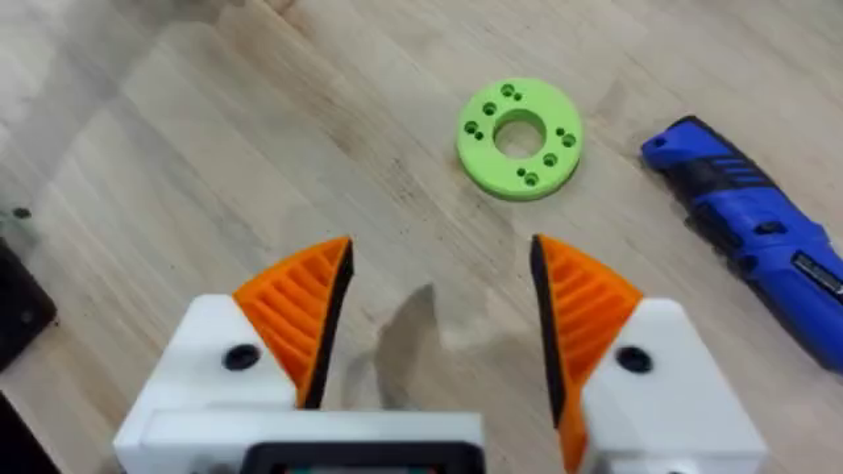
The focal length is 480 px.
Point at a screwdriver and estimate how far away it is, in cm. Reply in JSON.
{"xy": [751, 237], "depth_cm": 29.8}
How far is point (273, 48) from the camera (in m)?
0.398
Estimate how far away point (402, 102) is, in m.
0.377
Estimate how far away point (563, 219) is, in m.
0.348
